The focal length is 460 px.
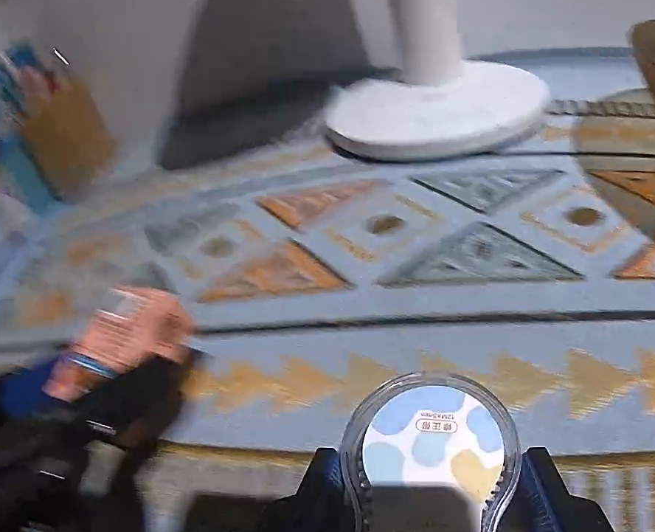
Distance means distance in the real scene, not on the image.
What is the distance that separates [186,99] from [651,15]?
46.6cm

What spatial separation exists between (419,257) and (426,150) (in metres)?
0.085

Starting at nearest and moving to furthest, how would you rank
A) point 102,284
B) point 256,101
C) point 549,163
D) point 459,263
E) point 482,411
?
point 482,411 → point 459,263 → point 549,163 → point 102,284 → point 256,101

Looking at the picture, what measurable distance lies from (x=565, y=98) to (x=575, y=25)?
95 mm

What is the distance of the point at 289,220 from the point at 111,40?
372mm

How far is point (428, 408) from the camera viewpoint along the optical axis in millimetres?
113

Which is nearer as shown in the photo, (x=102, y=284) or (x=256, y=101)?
(x=102, y=284)

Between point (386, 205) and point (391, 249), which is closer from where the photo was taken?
point (391, 249)

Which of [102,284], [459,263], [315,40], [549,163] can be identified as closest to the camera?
[459,263]

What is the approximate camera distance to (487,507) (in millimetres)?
92

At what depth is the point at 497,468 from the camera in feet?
0.320

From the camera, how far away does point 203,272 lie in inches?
9.80

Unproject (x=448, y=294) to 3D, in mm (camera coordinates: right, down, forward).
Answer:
(49, 11, 179)

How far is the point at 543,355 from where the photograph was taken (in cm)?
14.3

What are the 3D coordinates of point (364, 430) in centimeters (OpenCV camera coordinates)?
(0.9, 4.3, 11.5)

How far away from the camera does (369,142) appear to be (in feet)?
0.893

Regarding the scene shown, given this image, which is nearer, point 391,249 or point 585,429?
point 585,429

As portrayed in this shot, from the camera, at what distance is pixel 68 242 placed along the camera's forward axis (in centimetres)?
37.2

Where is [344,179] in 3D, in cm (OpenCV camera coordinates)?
(0.9, -5.3, 27.5)

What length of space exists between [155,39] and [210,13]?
0.239 ft

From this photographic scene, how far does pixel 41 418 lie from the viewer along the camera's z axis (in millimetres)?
109

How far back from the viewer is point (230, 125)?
0.429m

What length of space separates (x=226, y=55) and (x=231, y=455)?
401mm
